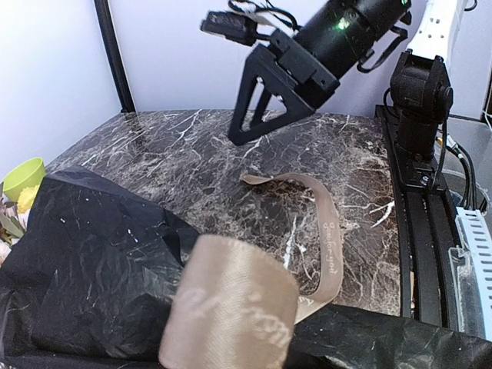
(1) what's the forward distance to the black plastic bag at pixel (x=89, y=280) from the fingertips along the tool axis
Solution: 4.7 cm or so.
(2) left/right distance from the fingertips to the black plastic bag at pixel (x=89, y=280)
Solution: 10.2 cm to the left, more or less.
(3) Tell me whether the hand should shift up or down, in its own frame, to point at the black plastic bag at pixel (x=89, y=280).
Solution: Move down.
